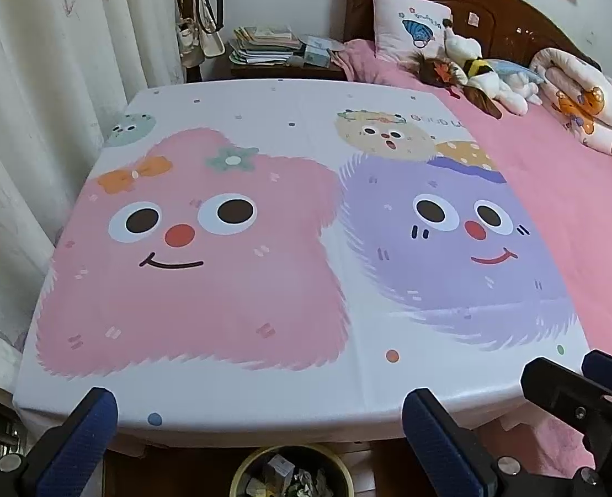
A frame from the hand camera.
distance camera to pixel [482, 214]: 43.2 cm
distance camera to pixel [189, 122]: 51.8 cm
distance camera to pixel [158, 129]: 50.1 cm
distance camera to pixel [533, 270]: 37.9 cm
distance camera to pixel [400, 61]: 117.5 cm
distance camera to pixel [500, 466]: 6.2 cm
